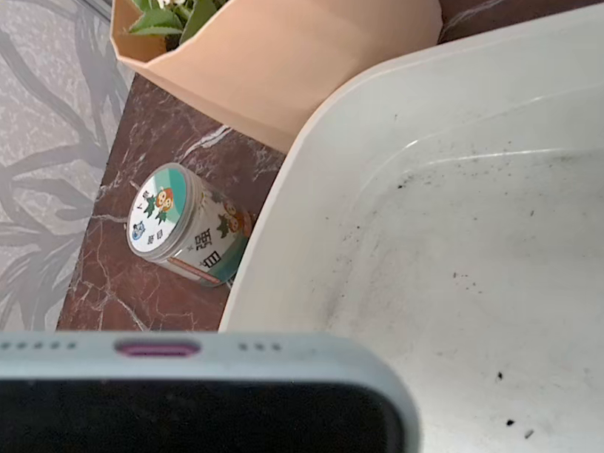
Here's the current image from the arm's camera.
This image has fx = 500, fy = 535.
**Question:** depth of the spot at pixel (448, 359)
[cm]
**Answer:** 33.5

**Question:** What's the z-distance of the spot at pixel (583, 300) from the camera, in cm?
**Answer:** 31.6

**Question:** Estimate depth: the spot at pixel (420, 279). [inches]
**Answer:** 14.4

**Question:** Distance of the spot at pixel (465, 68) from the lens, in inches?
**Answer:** 13.3

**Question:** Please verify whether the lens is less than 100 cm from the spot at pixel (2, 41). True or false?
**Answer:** true

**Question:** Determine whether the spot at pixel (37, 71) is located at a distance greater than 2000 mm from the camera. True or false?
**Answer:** false

